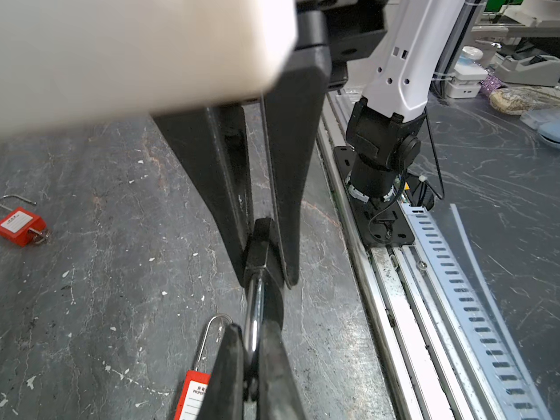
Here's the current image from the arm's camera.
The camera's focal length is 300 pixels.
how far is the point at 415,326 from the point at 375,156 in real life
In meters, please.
0.190 meters
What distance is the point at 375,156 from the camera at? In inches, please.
15.5 inches
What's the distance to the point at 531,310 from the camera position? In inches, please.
15.3 inches
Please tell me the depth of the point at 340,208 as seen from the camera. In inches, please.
18.6 inches
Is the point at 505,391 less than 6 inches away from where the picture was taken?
no
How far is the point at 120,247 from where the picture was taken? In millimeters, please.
394 millimeters
